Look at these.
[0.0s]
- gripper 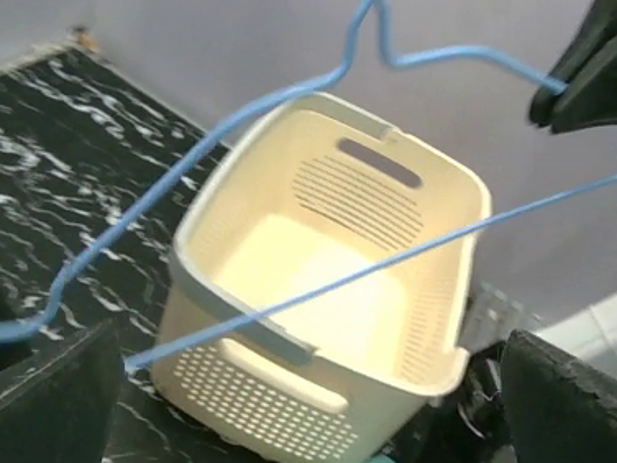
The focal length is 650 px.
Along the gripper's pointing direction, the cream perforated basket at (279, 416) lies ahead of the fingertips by 17.3 cm.
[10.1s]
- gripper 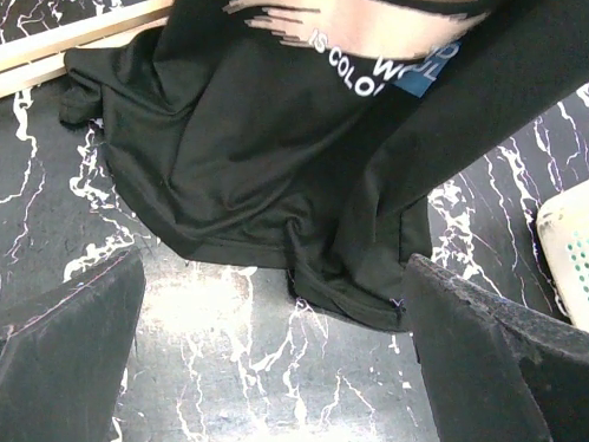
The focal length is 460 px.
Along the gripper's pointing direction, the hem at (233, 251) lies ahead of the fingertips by 13.0 cm.
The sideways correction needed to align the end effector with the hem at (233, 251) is 3.5 cm left.
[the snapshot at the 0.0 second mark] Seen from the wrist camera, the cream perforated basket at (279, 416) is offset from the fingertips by 3.0 cm left.
